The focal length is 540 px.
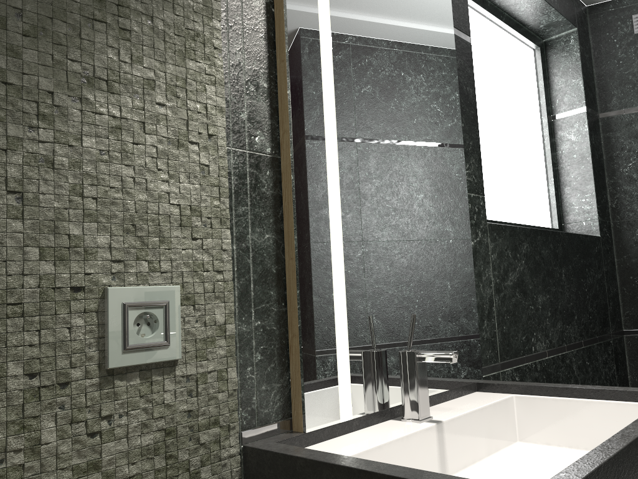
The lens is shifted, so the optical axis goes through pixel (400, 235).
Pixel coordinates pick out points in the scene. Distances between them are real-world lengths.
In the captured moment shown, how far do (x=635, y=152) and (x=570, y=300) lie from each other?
0.99 metres

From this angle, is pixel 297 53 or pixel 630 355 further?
pixel 630 355

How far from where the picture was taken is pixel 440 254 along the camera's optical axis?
5.01 ft

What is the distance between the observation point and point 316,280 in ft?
3.83

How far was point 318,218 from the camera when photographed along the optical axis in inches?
47.0

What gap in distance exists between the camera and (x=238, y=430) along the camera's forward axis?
103 cm

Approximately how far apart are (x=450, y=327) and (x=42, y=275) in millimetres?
998

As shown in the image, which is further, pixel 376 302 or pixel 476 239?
pixel 476 239

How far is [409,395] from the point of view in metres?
1.26

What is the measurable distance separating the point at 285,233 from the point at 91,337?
0.42 meters

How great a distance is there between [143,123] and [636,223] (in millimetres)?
2429

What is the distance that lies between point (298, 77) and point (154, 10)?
0.31 meters

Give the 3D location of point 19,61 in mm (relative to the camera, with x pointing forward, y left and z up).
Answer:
(825, 577, 263)

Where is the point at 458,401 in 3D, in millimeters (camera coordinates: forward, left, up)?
(1447, -154, -442)

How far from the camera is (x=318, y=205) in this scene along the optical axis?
1.20 m

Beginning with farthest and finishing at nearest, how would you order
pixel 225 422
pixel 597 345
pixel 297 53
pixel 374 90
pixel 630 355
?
pixel 630 355, pixel 597 345, pixel 374 90, pixel 297 53, pixel 225 422

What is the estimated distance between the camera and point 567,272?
229 centimetres

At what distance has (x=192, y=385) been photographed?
3.19ft

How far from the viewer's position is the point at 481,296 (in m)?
1.75

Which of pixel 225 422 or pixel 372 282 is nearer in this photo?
pixel 225 422

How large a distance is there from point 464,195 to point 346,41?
58 cm

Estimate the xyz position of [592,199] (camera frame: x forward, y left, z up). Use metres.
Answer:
(2.68, -0.95, 0.18)

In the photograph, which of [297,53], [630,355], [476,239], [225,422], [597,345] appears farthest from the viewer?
[630,355]
